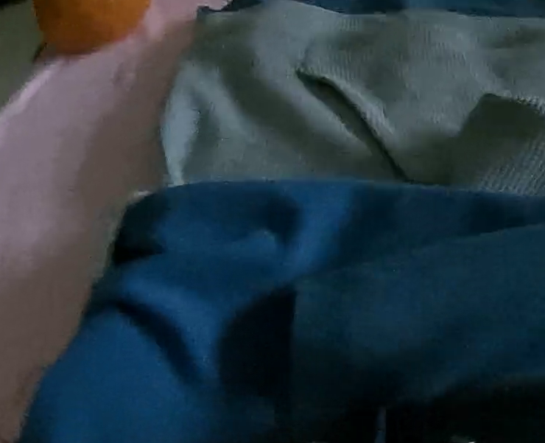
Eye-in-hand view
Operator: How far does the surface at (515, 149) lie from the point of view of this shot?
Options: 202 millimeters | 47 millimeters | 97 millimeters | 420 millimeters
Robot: 202 millimeters
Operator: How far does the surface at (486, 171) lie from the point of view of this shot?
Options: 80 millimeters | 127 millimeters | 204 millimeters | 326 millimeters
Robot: 204 millimeters
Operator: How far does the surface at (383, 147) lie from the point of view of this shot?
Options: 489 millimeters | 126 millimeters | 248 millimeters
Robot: 248 millimeters
